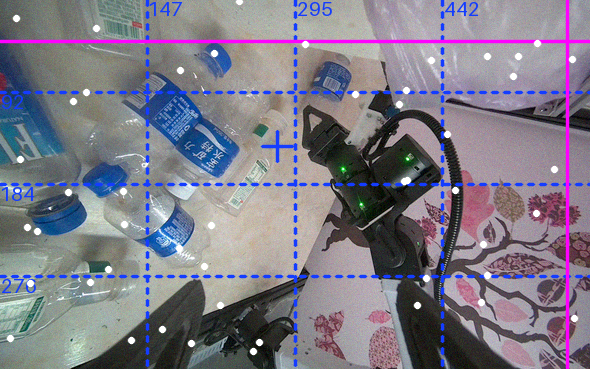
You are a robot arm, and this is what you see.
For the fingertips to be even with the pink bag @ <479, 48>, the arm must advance 0.05 m.
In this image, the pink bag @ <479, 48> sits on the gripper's right.
